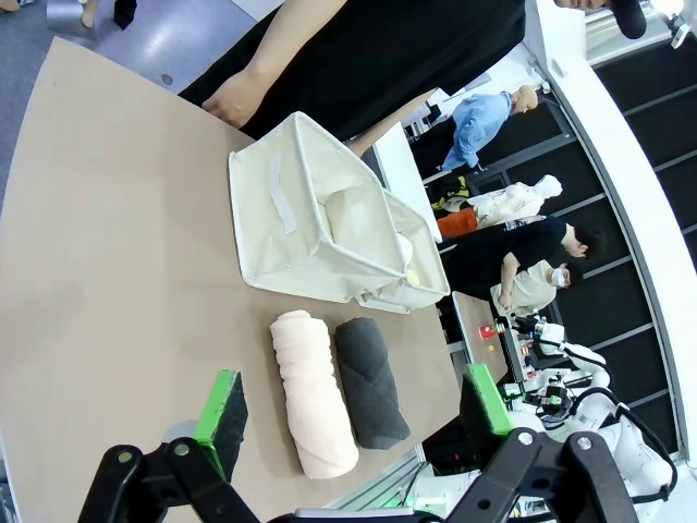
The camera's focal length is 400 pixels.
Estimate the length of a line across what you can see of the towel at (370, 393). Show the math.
Real size ~ 20.9 cm
Opposite edges: (350, 321), (387, 449)
Size in pixels = sqrt((387 - 350)**2 + (449 - 321)**2) = 133 px
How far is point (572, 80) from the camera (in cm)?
356.4
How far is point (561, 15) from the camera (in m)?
2.60
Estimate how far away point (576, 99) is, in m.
3.53
